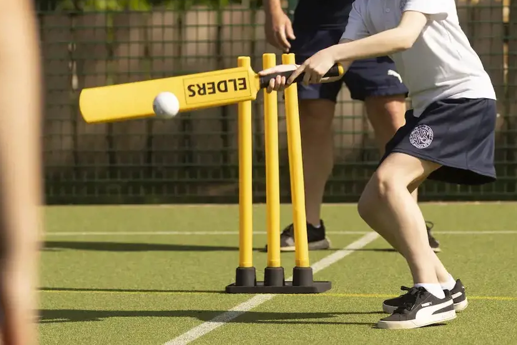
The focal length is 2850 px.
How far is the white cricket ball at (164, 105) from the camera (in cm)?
890.2
